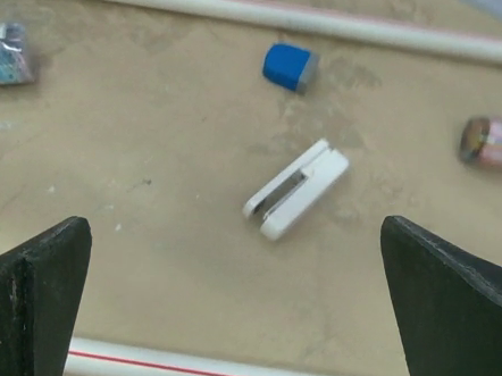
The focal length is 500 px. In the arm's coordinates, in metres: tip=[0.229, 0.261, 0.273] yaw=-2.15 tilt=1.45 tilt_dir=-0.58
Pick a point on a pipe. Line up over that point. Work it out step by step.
Pipe: at (109, 361)
Where the gripper would land: (217, 372)
Offset right in the picture ≈ -0.077 m
Offset up in the picture ≈ 0.007 m
Picture right, in the arm's axes = (cos(yaw), sin(yaw)) = (cos(-2.15), sin(-2.15)) = (-0.547, -0.837)
Picture up, in the arm's axes = (-sin(yaw), cos(yaw)) = (0.837, -0.547)
Move = offset right × picture right + offset up × picture up = -0.077 × (-0.547, -0.837) + 0.007 × (0.837, -0.547) = (0.048, 0.061) m
Target = tip + move = (0.229, 0.261) + (0.048, 0.061) = (0.277, 0.322) m
Distance to move = √(0.048² + 0.061²) = 0.078 m
Already lined up (within 0.02 m)? 0.078 ≥ 0.02, so no
